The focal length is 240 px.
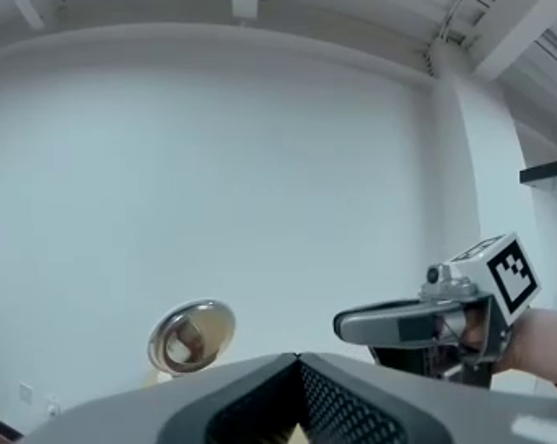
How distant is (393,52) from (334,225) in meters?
1.28

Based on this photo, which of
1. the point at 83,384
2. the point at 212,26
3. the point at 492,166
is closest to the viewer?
the point at 83,384

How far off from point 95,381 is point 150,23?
1.98 meters

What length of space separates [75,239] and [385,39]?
2199 mm

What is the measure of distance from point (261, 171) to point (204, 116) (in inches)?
16.84

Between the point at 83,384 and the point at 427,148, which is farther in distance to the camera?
the point at 427,148

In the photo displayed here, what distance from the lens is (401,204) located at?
1197 millimetres

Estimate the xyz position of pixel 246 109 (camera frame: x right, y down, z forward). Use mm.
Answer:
(-167, -585, 1212)

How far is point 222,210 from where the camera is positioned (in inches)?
42.96

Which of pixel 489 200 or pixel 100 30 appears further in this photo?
pixel 100 30

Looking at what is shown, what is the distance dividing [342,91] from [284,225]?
87.2 cm

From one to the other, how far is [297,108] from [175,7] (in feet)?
3.64

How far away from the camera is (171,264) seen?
3.346ft

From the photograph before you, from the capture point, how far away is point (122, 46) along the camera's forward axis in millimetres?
1261

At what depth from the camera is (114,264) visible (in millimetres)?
986

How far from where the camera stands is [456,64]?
1.25 meters

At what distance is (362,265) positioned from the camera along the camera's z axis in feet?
3.63

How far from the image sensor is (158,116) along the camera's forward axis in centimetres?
116.1

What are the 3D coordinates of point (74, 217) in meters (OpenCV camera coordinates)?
(-0.995, -0.027, 1.007)

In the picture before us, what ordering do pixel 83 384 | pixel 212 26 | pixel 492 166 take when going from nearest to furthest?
pixel 83 384 < pixel 492 166 < pixel 212 26

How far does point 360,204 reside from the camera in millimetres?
1170

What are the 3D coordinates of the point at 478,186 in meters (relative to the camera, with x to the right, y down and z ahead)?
(0.977, -0.180, 1.000)

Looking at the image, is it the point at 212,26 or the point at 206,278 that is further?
the point at 212,26
